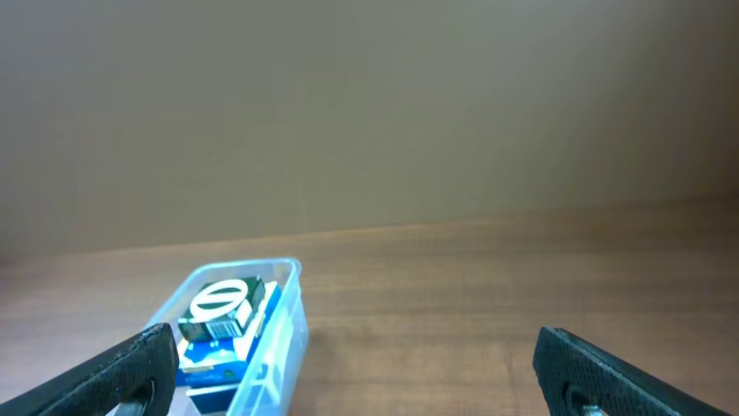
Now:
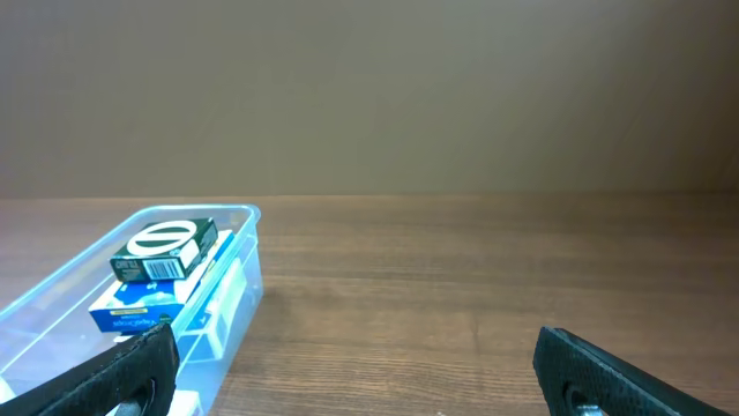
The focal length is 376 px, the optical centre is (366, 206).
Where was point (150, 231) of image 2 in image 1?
[208, 293]
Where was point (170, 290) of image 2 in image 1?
[230, 347]
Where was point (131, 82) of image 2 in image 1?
[172, 144]
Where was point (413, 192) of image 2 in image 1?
[440, 220]
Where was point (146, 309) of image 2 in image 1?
[212, 366]
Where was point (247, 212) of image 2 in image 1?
[289, 265]
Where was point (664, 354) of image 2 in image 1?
[698, 379]
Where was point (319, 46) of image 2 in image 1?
[338, 96]
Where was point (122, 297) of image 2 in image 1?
[191, 356]
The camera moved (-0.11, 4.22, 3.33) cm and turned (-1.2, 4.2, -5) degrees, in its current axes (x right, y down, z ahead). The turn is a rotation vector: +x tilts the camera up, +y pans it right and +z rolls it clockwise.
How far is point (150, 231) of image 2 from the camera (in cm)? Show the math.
Match in image 1: (208, 293)
Lens distortion: small
Without the rotation = (208, 293) rotated by (1.2, -4.2, 5) degrees = (168, 272)
Parallax in y = 272 - 231 = 41 px
Pixels from centre = 272 - 206 = 66 px
Depth = (focal length * move down - pixels from centre * move ahead) / parallax = (376 * 4.22 - 66 * 3.33) / 41 = (1586.72 - 219.78) / 41 = 1366.94 / 41 = 33.3 cm
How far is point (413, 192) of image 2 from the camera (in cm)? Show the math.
Match in image 1: (440, 220)
Lens distortion: small
Without the rotation = (440, 220) rotated by (1.2, -4.2, 5) degrees = (411, 217)
Parallax in y = 217 - 192 = 25 px
Pixels from centre = 217 - 206 = 11 px
Depth = (focal length * move down - pixels from centre * move ahead) / parallax = (376 * 4.22 - 11 * 3.33) / 25 = (1586.72 - 36.63) / 25 = 1550.09 / 25 = 62.0 cm
